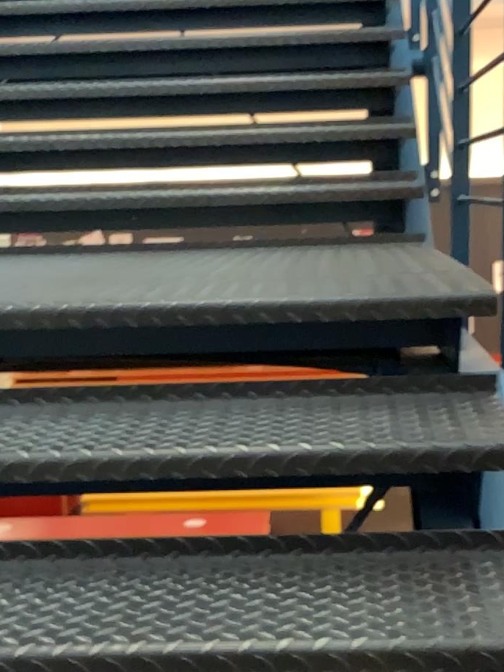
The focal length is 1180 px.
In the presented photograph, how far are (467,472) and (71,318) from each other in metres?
0.69

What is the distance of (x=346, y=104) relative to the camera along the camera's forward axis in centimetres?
399

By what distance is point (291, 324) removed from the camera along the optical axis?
1.93m

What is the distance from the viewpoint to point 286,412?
1768mm

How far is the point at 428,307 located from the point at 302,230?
155 cm

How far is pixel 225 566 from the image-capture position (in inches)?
62.9

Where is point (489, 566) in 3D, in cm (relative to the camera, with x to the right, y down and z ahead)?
(32, 31, 157)

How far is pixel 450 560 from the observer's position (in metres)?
1.59

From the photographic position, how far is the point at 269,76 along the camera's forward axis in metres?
4.11

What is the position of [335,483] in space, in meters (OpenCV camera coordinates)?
(0.12, 0.22, 1.74)

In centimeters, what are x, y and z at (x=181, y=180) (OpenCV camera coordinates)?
(-21, -45, 357)

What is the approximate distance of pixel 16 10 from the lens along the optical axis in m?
4.70

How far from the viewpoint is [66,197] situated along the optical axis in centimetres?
353

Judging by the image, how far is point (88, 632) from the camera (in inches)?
56.1
